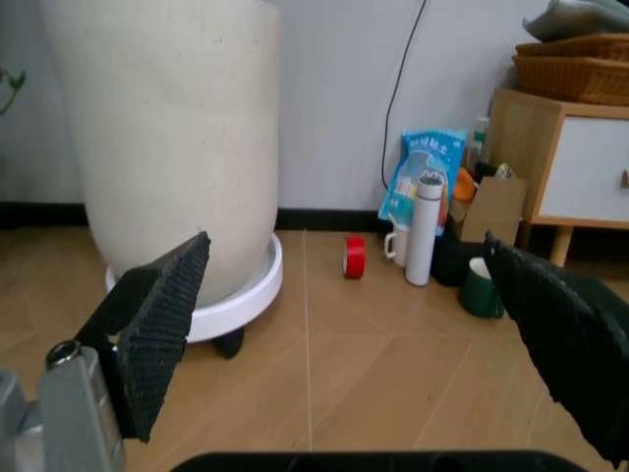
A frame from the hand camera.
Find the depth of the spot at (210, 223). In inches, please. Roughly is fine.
22 in

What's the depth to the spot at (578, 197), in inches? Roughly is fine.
31 in

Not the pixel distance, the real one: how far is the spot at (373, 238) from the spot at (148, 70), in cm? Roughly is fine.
82 cm

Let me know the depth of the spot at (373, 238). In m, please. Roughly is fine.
1.11 m

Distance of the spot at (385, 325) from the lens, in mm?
766 mm

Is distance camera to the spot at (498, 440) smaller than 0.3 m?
nope

